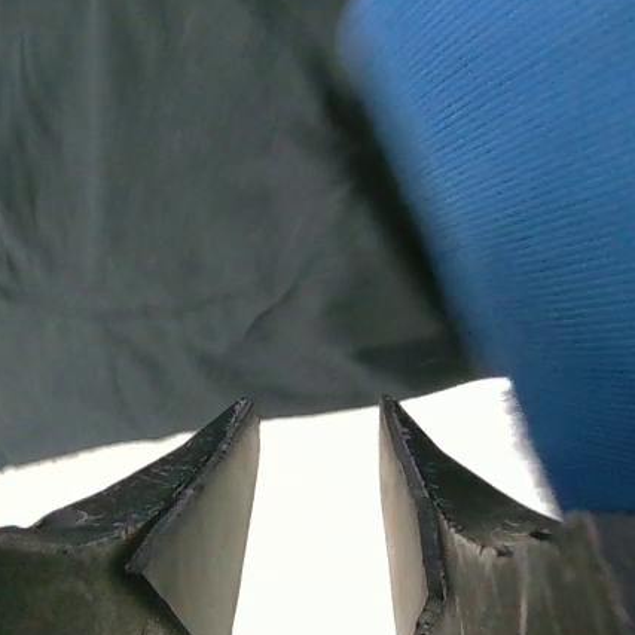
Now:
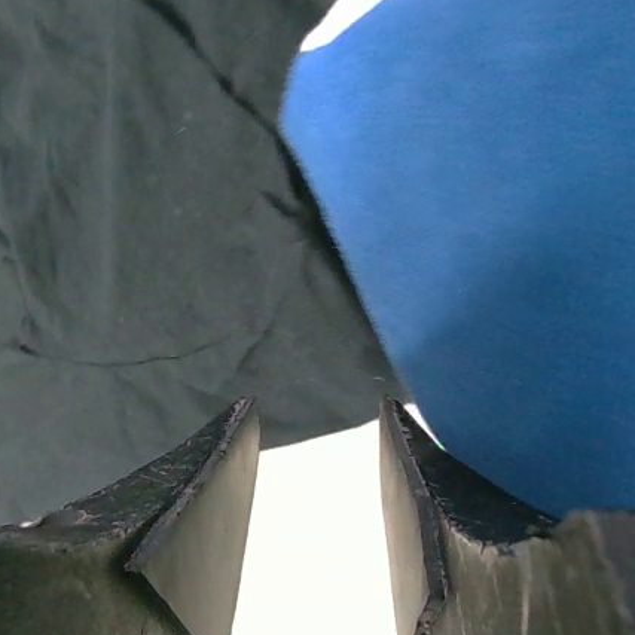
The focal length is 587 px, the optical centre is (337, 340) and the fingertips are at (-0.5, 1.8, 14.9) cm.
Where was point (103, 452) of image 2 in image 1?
[93, 410]
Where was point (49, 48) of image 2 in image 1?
out of view
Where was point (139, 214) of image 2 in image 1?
[131, 141]
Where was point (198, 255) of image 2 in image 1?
[203, 195]
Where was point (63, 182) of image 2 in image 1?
[40, 99]
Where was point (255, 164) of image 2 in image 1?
[275, 88]
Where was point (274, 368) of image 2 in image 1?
[292, 334]
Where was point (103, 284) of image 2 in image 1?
[89, 222]
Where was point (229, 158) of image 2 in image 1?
[243, 78]
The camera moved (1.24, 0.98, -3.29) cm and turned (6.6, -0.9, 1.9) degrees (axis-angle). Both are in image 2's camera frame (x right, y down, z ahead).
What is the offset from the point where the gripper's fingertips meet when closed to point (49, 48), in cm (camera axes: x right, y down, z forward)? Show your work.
Same point in image 1: out of view, so can't triangulate
Depth: about 24.8 cm
Right of the camera: about -12.4 cm
Down from the camera: about -12.5 cm
From the fingertips = (right, down, depth) - fingertips = (-12.4, -12.5, 24.8) - (-0.5, 1.8, 14.9) = (-11.9, -14.3, 9.9) cm
If I closed now, would that point be between the fingertips? no
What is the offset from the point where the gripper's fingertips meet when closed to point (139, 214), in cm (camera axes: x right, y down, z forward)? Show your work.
Same point in image 1: (131, 141)
Lens distortion: small
Corrected for the turn = (131, 141) rotated by (-6.6, 0.9, -1.9) degrees = (142, 221)
Parallax in y = 221 - 214 = 7 px, too small to triangulate
Depth: about 24.7 cm
Right of the camera = (x - centre x) * depth / focal length = (139 - 337) * 24.7 / 587 = -8.3 cm
Down from the camera = (y - centre y) * depth / focal length = (214 - 340) * 24.7 / 587 = -5.3 cm
From the fingertips = (right, down, depth) - fingertips = (-8.3, -5.3, 24.7) - (-0.5, 1.8, 14.9) = (-7.8, -7.1, 9.8) cm
If I closed now, would that point be between the fingertips? no
